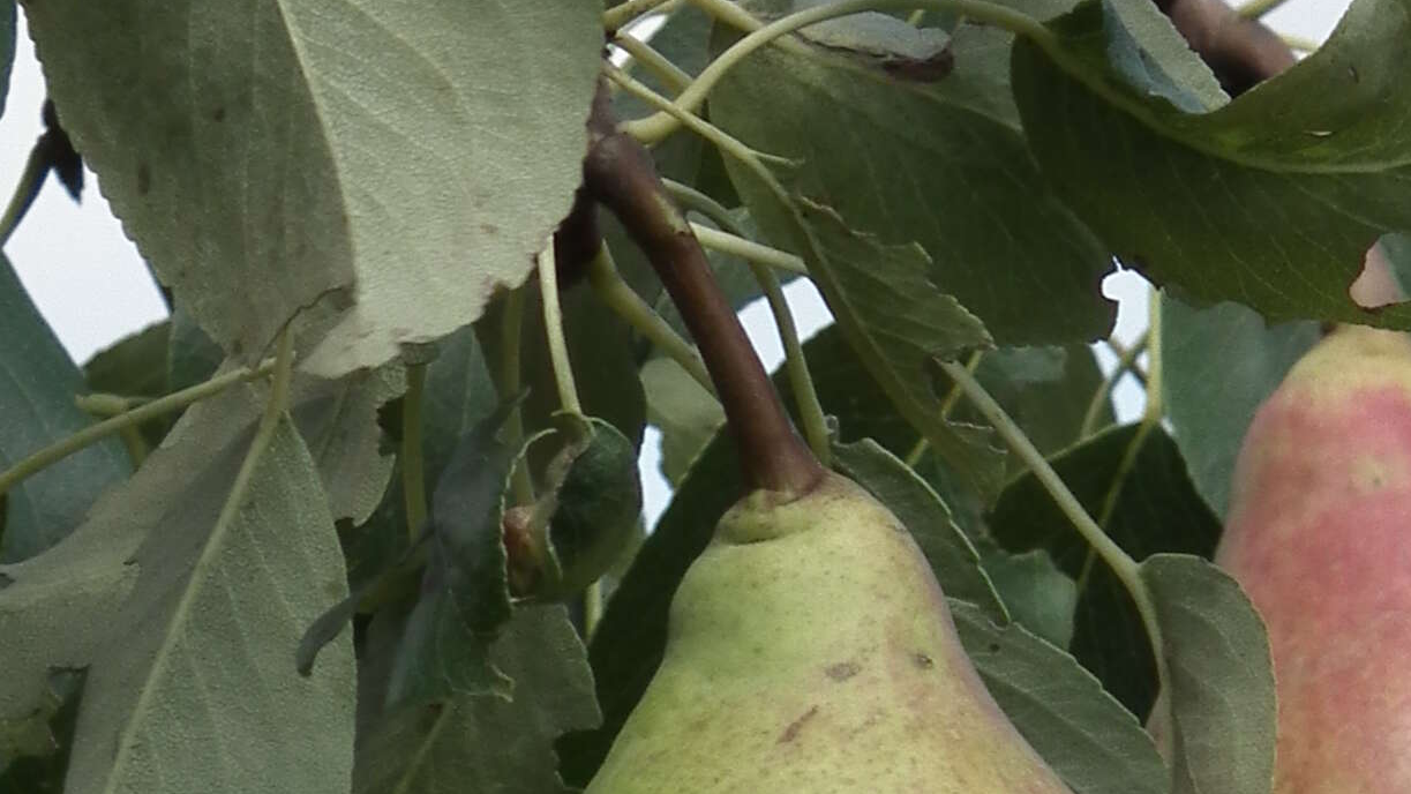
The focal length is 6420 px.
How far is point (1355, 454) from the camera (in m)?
0.70
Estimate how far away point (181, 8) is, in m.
0.52
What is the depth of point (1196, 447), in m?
0.73
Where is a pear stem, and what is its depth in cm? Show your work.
Location: (699, 314)
Edges: (594, 117), (800, 491)
Size in pixels = sqrt((800 - 594)^2 + (491 - 117)^2) = 427 px
Physical size: about 3.7 cm
Distance from the camera = focal length * physical size / size in pixels = 6420 * 3.7 / 427 = 55.6 cm
